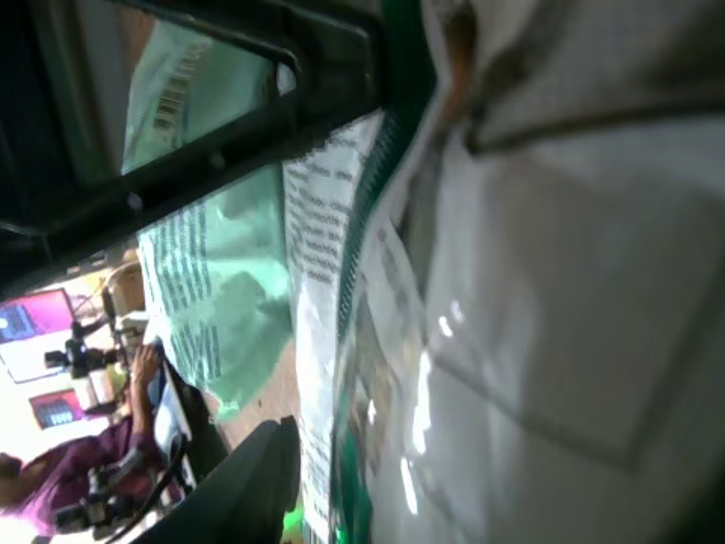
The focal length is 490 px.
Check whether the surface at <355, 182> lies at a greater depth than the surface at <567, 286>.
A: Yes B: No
A: Yes
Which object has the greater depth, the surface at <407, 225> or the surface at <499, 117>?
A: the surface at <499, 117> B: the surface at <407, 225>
B: the surface at <407, 225>
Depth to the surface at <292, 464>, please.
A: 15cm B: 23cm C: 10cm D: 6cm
C: 10cm
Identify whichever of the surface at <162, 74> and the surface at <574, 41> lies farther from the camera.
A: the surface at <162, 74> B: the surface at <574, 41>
A: the surface at <162, 74>
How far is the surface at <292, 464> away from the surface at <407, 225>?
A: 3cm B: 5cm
B: 5cm
